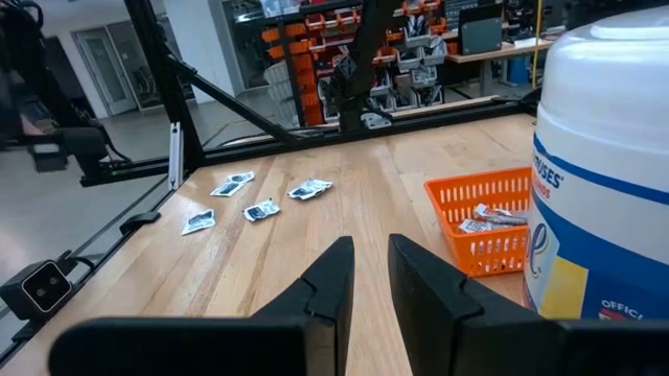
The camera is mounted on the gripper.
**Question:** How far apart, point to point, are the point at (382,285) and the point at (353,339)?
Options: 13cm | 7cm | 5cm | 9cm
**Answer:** 7cm

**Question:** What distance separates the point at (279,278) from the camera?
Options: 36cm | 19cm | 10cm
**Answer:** 36cm

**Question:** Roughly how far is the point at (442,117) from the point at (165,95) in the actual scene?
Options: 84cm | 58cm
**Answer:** 58cm

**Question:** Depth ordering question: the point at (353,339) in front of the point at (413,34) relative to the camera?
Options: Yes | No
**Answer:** Yes

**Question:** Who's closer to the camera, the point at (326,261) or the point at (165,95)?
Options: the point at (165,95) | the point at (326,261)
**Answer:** the point at (326,261)

